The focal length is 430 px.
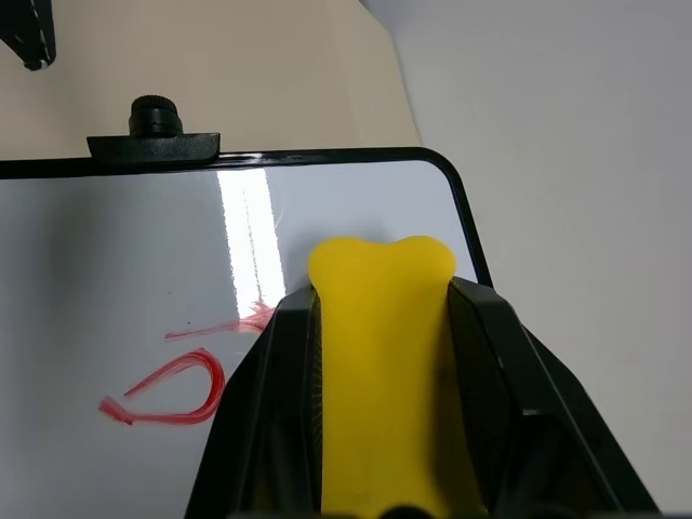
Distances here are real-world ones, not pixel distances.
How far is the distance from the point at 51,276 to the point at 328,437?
0.225 ft

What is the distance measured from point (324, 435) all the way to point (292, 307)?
1.00 inches

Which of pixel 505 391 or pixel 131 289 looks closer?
pixel 505 391

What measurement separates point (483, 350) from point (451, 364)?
18mm

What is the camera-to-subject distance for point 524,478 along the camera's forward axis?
6.4cm

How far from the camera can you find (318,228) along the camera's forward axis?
112mm

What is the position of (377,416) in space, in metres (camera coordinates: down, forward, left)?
(0.031, 0.083, -0.007)

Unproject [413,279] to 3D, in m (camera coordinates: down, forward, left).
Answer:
(0.004, 0.095, -0.016)

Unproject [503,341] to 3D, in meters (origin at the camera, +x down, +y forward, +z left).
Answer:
(0.014, 0.071, -0.027)

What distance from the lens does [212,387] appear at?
0.096 metres

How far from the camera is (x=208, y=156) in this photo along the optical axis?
107 millimetres

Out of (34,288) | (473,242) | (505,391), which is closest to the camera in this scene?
(505,391)

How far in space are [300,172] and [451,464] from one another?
0.077m

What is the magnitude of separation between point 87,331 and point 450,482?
0.080m

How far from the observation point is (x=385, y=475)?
7.8 centimetres

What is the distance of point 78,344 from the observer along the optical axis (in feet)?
0.296

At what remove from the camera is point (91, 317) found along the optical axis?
92 mm

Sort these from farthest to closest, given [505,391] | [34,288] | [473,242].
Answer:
1. [473,242]
2. [34,288]
3. [505,391]

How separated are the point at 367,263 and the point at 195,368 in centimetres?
4.6

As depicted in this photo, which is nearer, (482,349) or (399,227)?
(482,349)

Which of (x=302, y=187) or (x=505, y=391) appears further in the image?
(x=302, y=187)

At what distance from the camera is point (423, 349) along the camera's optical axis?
8.9cm

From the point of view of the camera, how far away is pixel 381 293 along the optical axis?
9.4 cm
